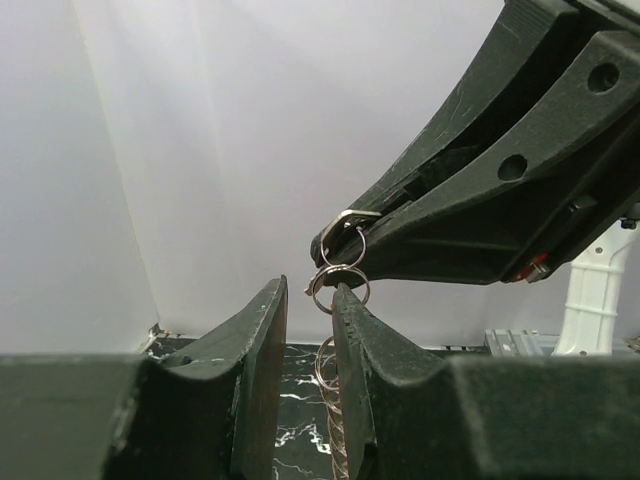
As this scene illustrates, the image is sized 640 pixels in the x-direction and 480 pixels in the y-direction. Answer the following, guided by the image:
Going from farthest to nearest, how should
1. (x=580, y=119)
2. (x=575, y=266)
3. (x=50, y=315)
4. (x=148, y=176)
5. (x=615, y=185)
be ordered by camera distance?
1. (x=148, y=176)
2. (x=50, y=315)
3. (x=575, y=266)
4. (x=615, y=185)
5. (x=580, y=119)

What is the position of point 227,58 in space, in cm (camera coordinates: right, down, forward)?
(-14.6, -31.6, 66.9)

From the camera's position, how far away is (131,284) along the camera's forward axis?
864 mm

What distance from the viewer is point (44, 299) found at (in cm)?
65.9

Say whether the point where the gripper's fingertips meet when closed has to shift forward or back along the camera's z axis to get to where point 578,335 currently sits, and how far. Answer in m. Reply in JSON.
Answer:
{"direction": "forward", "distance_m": 0.295}

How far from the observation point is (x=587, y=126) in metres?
0.112

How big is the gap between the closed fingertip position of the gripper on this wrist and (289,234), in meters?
0.631

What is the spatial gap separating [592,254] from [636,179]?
1.207 feet

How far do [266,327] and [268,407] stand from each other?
2.0 cm

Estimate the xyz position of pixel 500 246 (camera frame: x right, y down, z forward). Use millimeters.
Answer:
(75, 2, 156)

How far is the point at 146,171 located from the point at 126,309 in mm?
303

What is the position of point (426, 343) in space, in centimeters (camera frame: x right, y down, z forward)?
(24.0, 21.3, 82.5)

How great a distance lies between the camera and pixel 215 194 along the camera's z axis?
779 millimetres

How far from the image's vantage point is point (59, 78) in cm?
67.3

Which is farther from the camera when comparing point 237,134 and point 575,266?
point 237,134

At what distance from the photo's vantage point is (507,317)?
2.505 feet

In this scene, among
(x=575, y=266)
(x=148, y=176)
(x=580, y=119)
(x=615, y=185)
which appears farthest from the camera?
(x=148, y=176)

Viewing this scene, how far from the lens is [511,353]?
28.22 inches

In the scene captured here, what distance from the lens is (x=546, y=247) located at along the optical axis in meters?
0.156

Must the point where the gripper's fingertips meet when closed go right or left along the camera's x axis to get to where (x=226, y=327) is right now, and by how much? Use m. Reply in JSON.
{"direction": "left", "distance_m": 0.020}

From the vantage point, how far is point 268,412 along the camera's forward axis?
9.6 cm

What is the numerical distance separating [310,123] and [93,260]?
495 mm

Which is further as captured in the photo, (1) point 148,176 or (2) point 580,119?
(1) point 148,176

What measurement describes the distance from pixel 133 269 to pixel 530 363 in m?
0.933

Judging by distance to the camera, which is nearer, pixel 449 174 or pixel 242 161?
pixel 449 174

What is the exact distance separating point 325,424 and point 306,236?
0.338 metres

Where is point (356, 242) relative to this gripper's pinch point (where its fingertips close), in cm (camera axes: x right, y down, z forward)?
(1.9, -1.9, 0.3)
